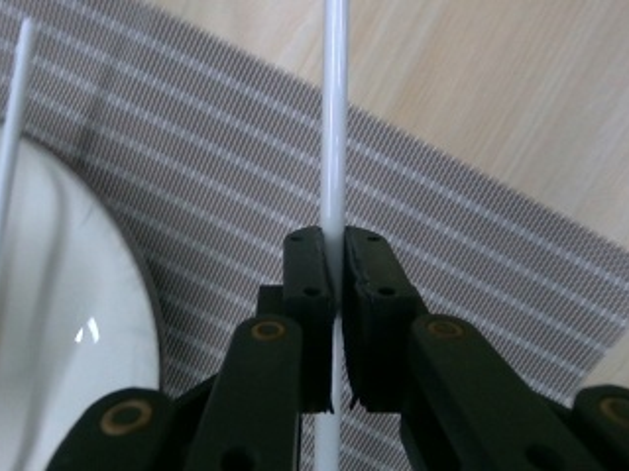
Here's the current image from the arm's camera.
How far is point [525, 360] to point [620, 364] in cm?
3.6
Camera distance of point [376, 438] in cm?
18.0
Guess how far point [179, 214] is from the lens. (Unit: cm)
16.9
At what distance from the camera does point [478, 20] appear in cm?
15.4
